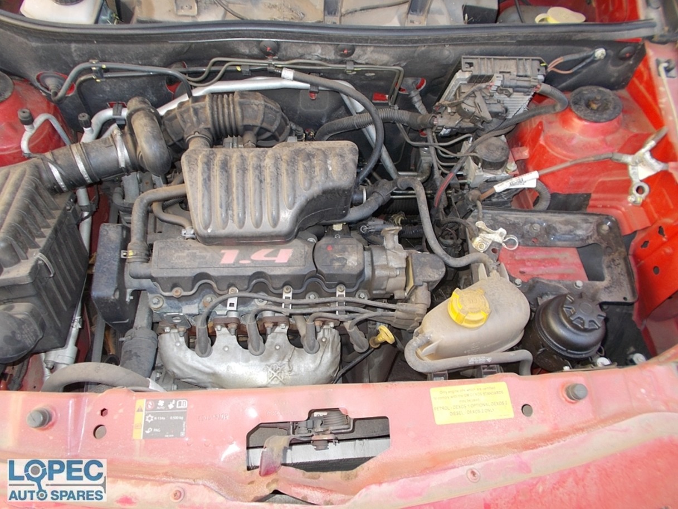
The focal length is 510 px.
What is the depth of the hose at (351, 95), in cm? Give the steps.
Endpoints: (282, 68), (362, 181)
Real span ≈ 24.6 cm
Apparent span = sqrt((362 - 282)^2 + (181 - 68)^2) = 138 px
Depth = focal length * real span / apparent span = 510 * 24.6 / 138 = 90.9 cm
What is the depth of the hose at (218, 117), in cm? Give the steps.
Endpoints: (162, 123), (287, 118)
Real span ≈ 21.6 cm
Apparent span = sqrt((287 - 162)^2 + (123 - 118)^2) = 125 px
Depth = focal length * real span / apparent span = 510 * 21.6 / 125 = 88.1 cm
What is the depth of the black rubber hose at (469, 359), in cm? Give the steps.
Endpoints: (404, 350), (530, 370)
Real span ≈ 20.5 cm
Apparent span = sqrt((530 - 404)^2 + (370 - 350)^2) = 128 px
Depth = focal length * real span / apparent span = 510 * 20.5 / 128 = 81.7 cm
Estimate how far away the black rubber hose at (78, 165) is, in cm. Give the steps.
Endpoints: (42, 178), (131, 150)
Real span ≈ 15.6 cm
Apparent span = sqrt((131 - 42)^2 + (178 - 150)^2) = 93 px
Depth = focal length * real span / apparent span = 510 * 15.6 / 93 = 85.5 cm
